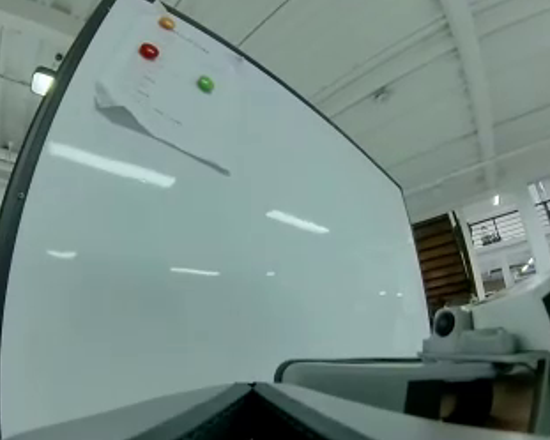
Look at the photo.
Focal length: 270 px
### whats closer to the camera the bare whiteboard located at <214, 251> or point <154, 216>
point <154, 216>

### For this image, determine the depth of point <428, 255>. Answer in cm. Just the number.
464.1

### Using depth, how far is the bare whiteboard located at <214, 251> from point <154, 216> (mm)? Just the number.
84

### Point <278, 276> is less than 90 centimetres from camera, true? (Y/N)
Y

